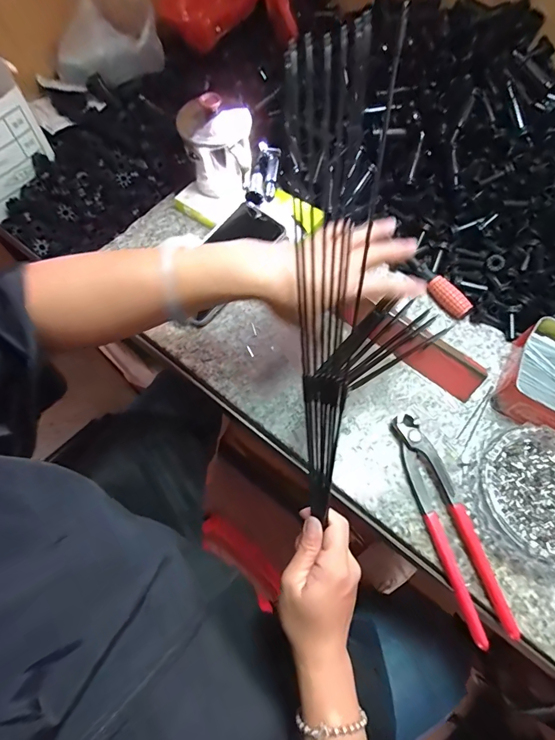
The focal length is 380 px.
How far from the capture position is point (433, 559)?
347 millimetres

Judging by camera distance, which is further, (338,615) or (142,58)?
(142,58)

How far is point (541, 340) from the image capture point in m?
0.411

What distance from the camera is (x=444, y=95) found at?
48.6cm

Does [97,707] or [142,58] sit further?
[142,58]

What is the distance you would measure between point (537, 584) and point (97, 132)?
2.395 feet

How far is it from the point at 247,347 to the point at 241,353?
1.0 cm

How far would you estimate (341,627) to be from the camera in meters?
0.311

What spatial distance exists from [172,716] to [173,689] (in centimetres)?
1.4

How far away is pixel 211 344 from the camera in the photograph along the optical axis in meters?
0.440

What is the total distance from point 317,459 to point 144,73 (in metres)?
0.594

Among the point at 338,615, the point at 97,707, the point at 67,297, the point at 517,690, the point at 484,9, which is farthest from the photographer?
the point at 517,690

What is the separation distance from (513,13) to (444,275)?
1.115 ft

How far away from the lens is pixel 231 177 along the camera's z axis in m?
0.502

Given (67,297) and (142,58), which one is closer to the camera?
(67,297)

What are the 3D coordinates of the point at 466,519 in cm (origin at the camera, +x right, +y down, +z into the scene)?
(17.3, 13.7, 35.2)

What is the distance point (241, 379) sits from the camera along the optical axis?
418 millimetres

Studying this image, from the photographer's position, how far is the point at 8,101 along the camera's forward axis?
0.446 metres

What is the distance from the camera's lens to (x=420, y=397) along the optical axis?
1.346 ft

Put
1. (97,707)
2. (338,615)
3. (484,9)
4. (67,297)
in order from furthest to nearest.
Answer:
(484,9) → (338,615) → (67,297) → (97,707)

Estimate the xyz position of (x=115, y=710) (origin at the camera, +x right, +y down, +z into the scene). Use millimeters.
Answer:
(-83, 175, 197)

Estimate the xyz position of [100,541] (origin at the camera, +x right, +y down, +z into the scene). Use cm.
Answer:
(-12.2, 11.8, 26.4)

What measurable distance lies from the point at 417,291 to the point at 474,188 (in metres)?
0.223
